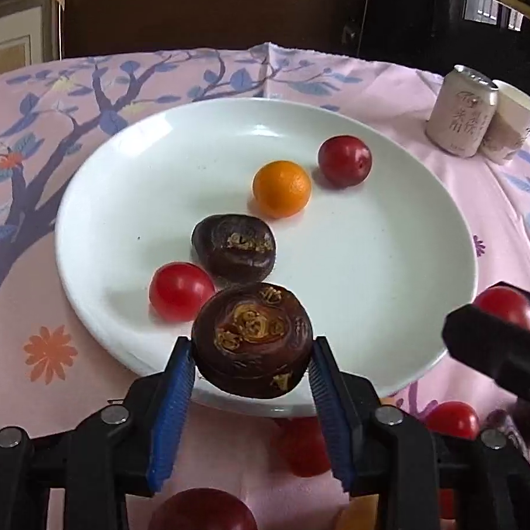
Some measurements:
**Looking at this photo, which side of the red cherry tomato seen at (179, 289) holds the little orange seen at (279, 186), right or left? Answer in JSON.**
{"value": "right"}

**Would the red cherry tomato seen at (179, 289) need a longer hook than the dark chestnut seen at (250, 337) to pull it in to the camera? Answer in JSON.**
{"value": "yes"}

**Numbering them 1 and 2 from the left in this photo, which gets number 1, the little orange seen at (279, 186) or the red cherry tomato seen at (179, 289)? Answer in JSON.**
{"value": "the red cherry tomato"}

